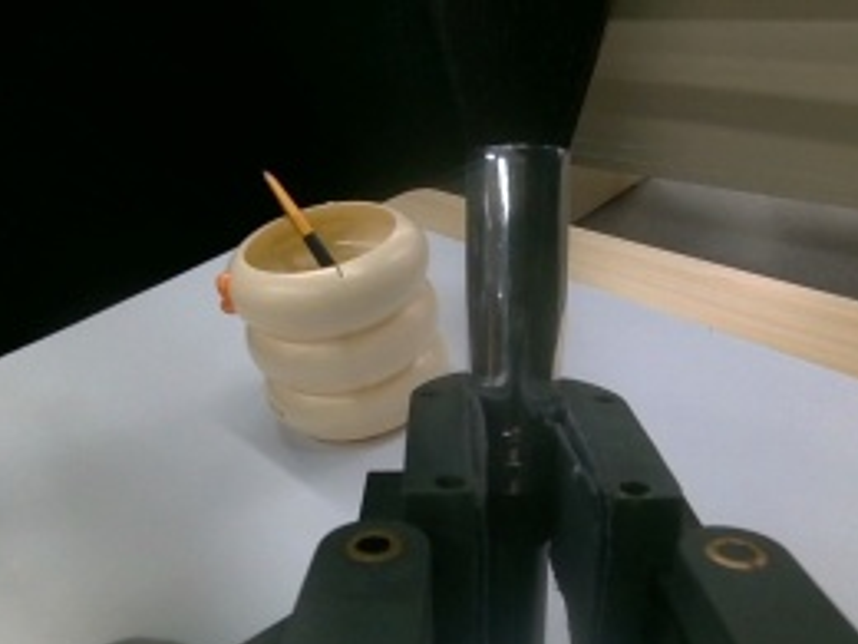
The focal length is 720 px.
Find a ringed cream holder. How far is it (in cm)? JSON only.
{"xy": [344, 338], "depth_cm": 33.6}
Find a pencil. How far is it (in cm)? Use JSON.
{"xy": [315, 242], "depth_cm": 37.6}
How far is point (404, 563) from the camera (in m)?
0.07
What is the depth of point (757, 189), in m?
1.47
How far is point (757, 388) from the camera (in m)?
0.36
